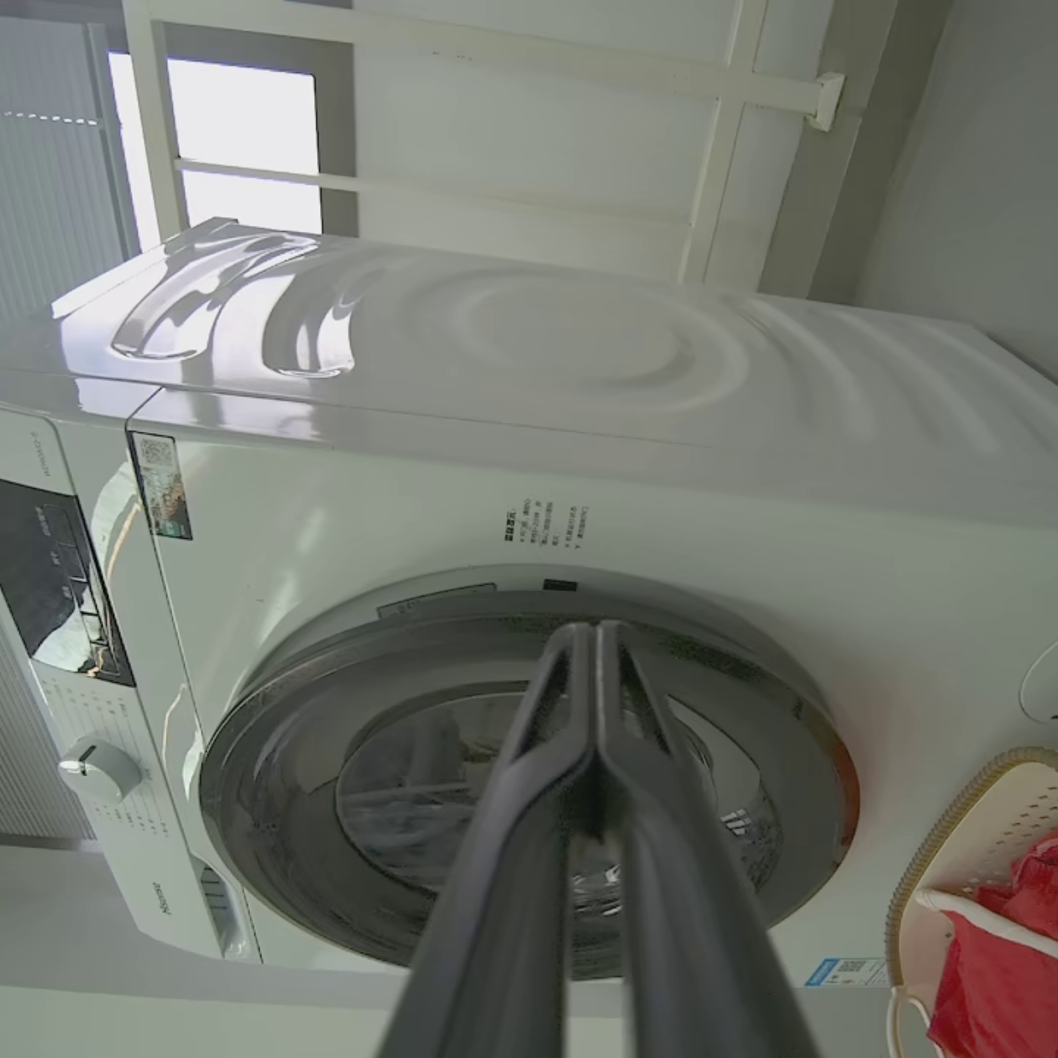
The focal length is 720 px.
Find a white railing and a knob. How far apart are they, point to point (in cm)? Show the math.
White railing: at (726, 83), depth ≈ 106.3 cm
Knob: at (99, 769), depth ≈ 54.8 cm
Difference across the image ≈ 103.3 cm
Depth difference = 106.3 − 54.8 = 51.5 cm
Total distance = √(difference across the image² + depth difference²) = √(103.3² + 51.5²) = 115.4 cm
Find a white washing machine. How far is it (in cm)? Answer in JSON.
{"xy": [334, 457], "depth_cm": 39.8}
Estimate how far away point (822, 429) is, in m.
0.487
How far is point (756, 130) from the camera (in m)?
1.138
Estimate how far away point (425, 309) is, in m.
0.588
